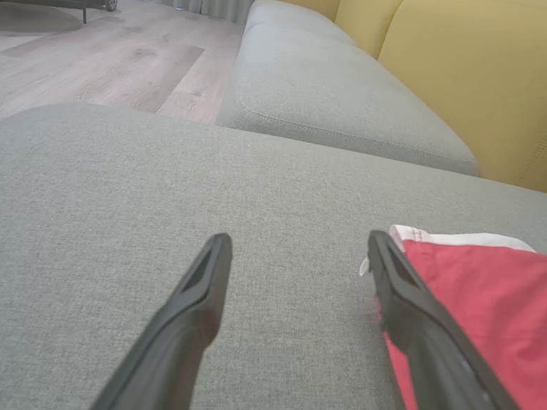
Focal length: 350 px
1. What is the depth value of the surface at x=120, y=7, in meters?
2.826 m
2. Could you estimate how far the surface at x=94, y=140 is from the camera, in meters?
0.369 m
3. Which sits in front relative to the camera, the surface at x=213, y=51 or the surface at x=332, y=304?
The surface at x=332, y=304
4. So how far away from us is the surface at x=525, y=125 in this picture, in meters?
0.673 m
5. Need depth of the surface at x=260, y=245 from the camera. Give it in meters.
0.274 m
